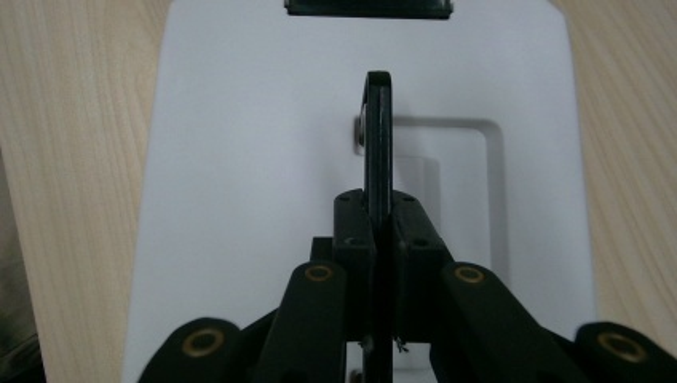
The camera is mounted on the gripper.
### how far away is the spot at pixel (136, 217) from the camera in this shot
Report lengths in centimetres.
The camera is 16.3 cm from the spot at pixel (136, 217).

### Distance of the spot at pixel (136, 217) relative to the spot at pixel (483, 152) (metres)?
0.168 m

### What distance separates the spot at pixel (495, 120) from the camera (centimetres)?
16.7 cm from the camera.

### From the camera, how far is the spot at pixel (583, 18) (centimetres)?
The depth is 18.0 cm.

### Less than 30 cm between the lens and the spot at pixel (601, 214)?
yes

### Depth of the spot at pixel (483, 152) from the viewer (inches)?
Close to 6.6 in.

